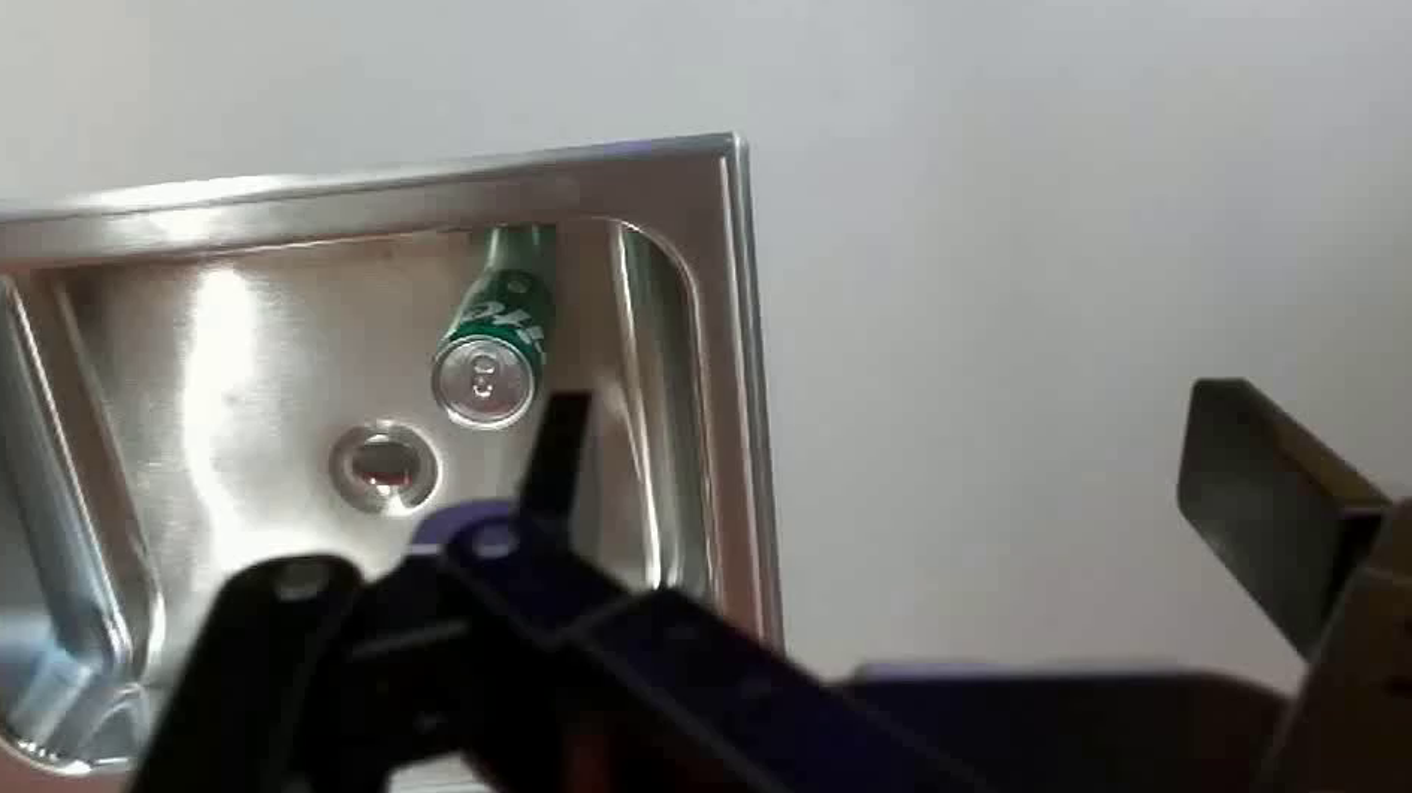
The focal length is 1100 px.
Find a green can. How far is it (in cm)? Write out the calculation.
Pixel: (492, 351)
Endpoints: (456, 315), (547, 336)
Size in the image = √((547 − 456)² + (336 − 315)²) = 93 px
Actual size ≈ 5.1 cm
Depth = focal length × actual size ÷ size in the image = 1100 × 5.1 ÷ 93 = 60.3 cm
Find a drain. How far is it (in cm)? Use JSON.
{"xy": [380, 453], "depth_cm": 67.9}
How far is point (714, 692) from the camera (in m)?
0.09
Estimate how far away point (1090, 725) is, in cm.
9.1
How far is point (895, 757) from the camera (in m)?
0.08
